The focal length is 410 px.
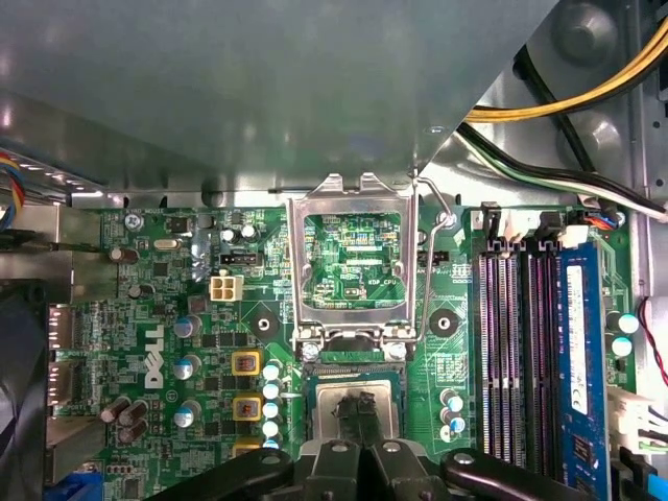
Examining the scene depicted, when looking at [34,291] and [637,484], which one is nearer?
[34,291]

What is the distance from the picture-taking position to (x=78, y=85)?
8.3 centimetres

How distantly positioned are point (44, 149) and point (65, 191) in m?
0.06

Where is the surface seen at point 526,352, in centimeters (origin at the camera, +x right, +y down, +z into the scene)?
(7.9, 4.0, 16.9)

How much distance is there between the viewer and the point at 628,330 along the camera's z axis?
0.540 ft

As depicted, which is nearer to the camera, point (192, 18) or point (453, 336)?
point (192, 18)

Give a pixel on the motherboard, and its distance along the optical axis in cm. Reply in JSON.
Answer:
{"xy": [157, 302], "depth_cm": 17.5}

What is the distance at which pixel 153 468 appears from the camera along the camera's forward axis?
0.560ft

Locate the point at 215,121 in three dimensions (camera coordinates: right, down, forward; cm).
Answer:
(-3.0, -3.4, 10.4)

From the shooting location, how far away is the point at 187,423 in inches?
6.44

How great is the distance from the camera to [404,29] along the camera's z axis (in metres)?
0.07

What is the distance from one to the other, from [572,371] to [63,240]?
196 millimetres

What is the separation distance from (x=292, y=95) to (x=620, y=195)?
148mm

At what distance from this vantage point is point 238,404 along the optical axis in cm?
16.5

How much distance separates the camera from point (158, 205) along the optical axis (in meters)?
0.18

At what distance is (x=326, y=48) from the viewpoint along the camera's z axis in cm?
7.1

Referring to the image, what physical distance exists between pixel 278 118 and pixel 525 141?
0.13 m

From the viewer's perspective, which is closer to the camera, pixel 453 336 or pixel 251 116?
pixel 251 116
